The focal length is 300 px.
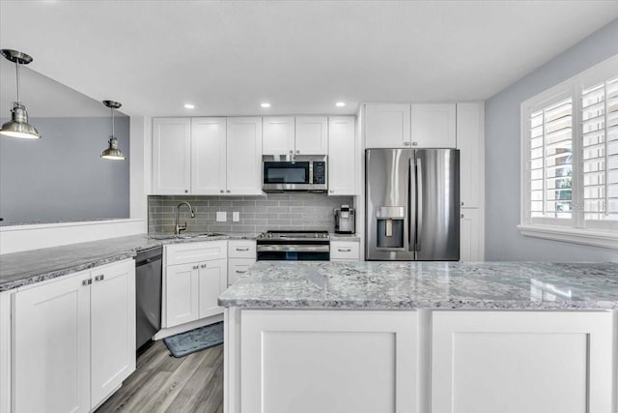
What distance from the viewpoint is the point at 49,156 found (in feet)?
13.0

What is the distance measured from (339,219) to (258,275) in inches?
92.6

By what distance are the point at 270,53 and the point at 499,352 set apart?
7.00 ft

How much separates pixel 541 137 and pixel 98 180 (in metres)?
4.85

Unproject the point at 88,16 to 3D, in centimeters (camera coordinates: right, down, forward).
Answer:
(-126, -108, 169)

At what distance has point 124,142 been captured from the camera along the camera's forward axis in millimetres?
3883

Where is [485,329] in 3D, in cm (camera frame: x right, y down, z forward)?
(62, 43, 104)

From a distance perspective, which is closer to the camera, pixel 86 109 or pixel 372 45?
pixel 372 45

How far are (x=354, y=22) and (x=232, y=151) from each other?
2224mm

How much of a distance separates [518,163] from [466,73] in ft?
2.94

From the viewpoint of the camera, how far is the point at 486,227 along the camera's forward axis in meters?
3.08

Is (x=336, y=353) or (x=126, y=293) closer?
(x=336, y=353)

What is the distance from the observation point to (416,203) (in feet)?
9.90

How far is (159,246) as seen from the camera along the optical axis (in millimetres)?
2744

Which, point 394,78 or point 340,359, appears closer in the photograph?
point 340,359

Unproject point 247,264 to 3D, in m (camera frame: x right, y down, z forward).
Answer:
(-0.67, 0.64, 3.27)

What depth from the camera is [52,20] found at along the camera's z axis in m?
1.72

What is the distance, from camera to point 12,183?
3.96m

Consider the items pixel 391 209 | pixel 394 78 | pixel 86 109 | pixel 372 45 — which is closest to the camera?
pixel 372 45

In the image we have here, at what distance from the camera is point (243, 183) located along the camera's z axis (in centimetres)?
357

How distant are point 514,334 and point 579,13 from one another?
1829 mm

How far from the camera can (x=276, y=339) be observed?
1071mm

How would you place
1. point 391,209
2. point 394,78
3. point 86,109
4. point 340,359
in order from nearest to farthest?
point 340,359, point 394,78, point 391,209, point 86,109
